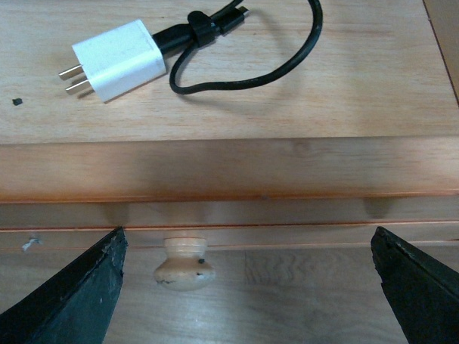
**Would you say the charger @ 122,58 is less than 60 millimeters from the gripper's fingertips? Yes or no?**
no

